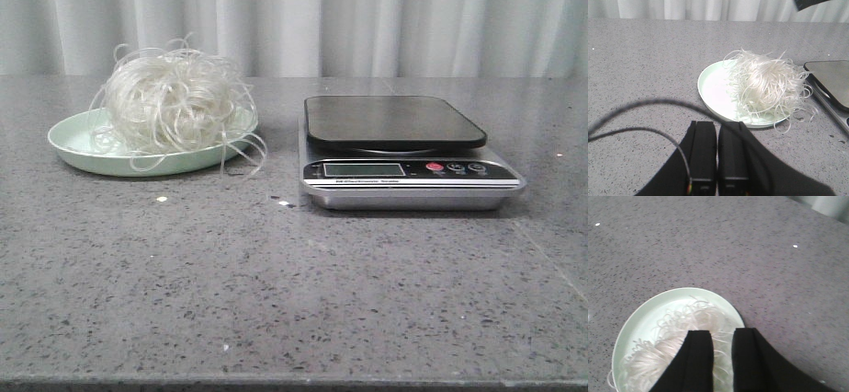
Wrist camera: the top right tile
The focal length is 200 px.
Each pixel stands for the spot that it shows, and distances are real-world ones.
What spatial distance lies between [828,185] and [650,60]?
0.39m

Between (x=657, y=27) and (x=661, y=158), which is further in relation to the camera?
(x=657, y=27)

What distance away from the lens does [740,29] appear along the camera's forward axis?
62.7 centimetres

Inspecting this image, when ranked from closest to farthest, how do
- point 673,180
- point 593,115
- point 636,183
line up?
point 673,180
point 636,183
point 593,115

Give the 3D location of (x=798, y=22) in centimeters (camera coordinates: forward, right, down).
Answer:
(72.9, 28.9, -24.1)

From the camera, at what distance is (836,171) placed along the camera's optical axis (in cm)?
28.1

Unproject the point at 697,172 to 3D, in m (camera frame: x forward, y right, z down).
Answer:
(0.077, -0.008, 0.032)

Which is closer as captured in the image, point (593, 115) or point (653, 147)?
point (653, 147)

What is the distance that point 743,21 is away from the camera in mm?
687

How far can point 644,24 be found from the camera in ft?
1.90

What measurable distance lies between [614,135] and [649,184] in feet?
0.84

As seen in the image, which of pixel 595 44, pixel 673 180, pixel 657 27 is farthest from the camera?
pixel 657 27

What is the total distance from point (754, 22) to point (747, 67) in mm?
405

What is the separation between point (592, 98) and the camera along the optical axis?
336 mm

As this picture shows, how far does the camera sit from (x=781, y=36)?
61.4 centimetres

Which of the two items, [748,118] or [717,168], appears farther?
[748,118]

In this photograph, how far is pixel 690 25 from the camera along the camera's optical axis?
0.61 m

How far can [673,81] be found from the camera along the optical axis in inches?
15.45

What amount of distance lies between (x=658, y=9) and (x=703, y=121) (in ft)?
1.97

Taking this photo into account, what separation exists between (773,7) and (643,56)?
48.7 cm

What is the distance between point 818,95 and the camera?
1.241 feet

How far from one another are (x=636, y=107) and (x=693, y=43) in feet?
0.83

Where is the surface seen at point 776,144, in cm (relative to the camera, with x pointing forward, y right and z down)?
(30.5, 8.7, 8.3)
